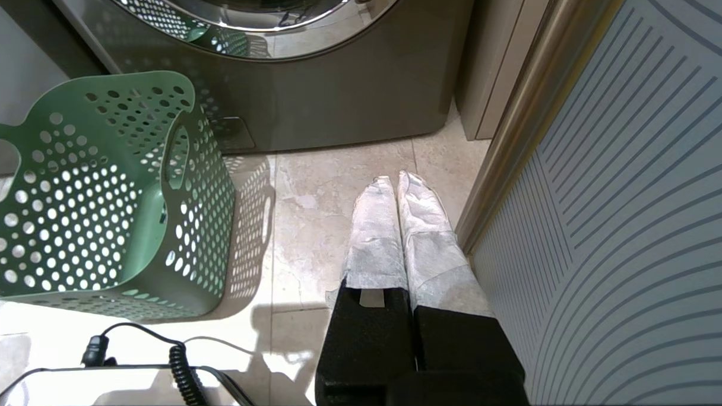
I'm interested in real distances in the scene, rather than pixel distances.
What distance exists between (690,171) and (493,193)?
26.3cm

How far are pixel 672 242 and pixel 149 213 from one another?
91.6 centimetres

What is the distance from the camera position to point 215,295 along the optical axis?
0.723 meters

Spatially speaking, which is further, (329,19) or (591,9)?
(329,19)

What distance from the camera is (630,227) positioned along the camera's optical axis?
26.6 centimetres

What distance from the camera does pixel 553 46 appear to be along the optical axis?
0.269 meters

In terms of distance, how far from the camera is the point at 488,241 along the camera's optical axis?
577 millimetres

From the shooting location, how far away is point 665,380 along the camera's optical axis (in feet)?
0.805

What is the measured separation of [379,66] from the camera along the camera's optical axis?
0.717 meters

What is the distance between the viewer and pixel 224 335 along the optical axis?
2.434 ft

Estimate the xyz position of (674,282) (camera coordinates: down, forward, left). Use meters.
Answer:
(0.049, 0.231, -0.193)

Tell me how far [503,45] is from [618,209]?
502 mm

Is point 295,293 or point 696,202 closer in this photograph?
point 696,202

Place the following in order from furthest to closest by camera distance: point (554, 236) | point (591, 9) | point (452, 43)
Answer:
point (452, 43) → point (554, 236) → point (591, 9)

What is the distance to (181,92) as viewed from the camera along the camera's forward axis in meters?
0.689

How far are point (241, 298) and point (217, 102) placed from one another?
1.308 feet

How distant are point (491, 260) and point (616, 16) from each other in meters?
0.383

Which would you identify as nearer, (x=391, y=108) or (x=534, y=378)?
(x=534, y=378)

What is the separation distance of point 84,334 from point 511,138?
855mm

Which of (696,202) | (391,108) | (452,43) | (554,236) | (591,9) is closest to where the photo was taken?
(696,202)

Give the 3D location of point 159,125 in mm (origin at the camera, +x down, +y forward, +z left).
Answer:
(-153, 753, 397)

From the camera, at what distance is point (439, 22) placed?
2.132ft

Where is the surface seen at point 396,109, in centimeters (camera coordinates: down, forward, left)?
(-20.3, 82.6, -7.8)
